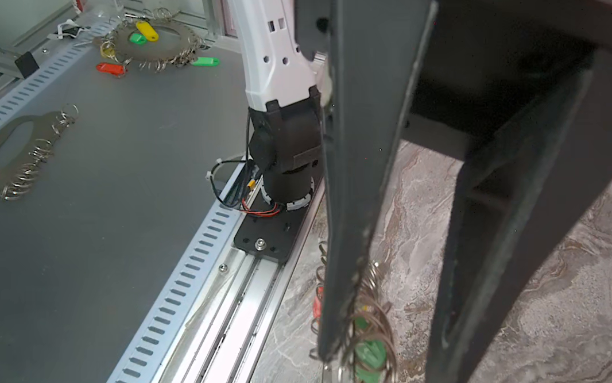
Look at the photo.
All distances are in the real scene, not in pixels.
Find the distance between the spot at pixel x=93, y=43 and the spot at pixel x=301, y=102. Roughly is fine. -> 51 centimetres
depth of the spot at pixel x=93, y=43
Roughly is fine. -> 74 centimetres
Would you say the spot at pixel x=241, y=257 sits under 20 centimetres away from the camera? -> No
What's the 3D distance the spot at pixel x=241, y=257 to the spot at pixel x=495, y=280? Roughly is fine. -> 41 centimetres
Ranking the spot at pixel x=104, y=126 and the spot at pixel x=524, y=381 by distance from the camera, which comes out farther? -> The spot at pixel x=104, y=126
How much further from the camera does the spot at pixel x=301, y=102 appear to be than the spot at pixel x=533, y=181? Roughly is fine. -> 33 centimetres
Estimate the distance that separates the spot at pixel x=104, y=126 and the spot at pixel x=524, y=381. Roughly is fine. -> 63 centimetres
So how far away from us is the spot at pixel x=495, y=280 in this picture? Roughly is fine. -> 8 centimetres
